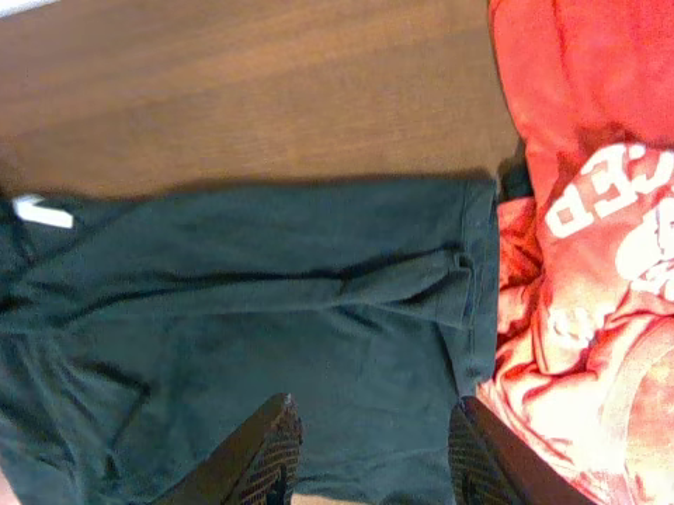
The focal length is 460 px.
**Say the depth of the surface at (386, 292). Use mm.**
about 418 mm

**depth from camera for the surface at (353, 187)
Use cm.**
about 45.2 cm

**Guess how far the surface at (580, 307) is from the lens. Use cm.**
about 35.2 cm

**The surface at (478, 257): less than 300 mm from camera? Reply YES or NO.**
NO

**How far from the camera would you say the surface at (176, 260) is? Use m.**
about 0.504 m

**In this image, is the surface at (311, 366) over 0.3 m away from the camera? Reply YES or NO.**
YES

